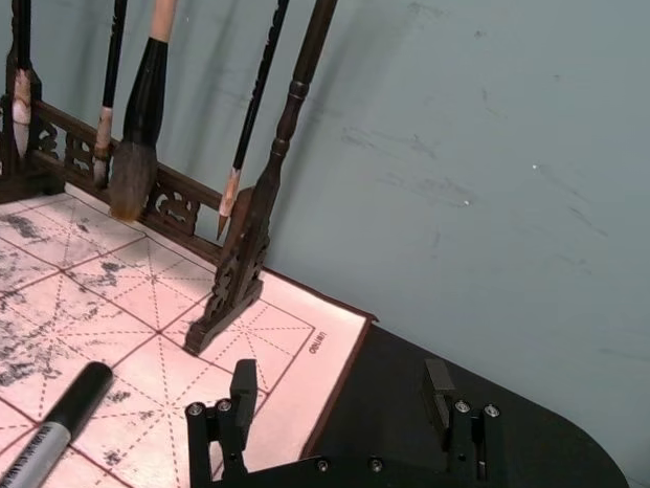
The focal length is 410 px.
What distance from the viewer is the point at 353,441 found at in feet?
0.95

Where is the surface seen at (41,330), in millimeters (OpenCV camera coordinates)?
(-197, 60, 281)

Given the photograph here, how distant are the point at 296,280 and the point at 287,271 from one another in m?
0.01

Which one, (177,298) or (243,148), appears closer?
(243,148)

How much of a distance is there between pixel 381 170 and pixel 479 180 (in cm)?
8.8

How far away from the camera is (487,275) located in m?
0.39

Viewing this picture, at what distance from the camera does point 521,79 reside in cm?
33.3

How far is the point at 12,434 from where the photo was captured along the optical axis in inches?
8.69

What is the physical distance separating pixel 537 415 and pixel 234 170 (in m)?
0.35

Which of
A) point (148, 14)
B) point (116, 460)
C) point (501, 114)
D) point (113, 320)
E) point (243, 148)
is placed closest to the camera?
point (116, 460)

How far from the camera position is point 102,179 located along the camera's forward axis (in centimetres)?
34.3

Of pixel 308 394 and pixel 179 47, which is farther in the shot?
pixel 179 47

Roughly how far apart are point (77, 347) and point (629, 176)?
1.439 feet

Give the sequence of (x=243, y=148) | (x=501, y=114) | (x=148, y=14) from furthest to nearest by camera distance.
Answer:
(x=148, y=14)
(x=501, y=114)
(x=243, y=148)

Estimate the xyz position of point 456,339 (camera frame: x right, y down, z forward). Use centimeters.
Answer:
(13.3, 9.7, 41.8)

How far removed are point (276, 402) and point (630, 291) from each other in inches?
12.47

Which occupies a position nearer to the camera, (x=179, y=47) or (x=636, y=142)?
(x=636, y=142)

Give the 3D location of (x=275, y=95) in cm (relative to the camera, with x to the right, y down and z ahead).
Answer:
(-4.7, -14.2, 39.2)

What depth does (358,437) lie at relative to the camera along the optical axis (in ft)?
0.96

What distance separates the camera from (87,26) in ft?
1.39

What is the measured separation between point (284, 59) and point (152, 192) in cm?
17.1

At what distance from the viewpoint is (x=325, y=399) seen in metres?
0.32

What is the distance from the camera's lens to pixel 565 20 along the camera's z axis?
0.31 metres
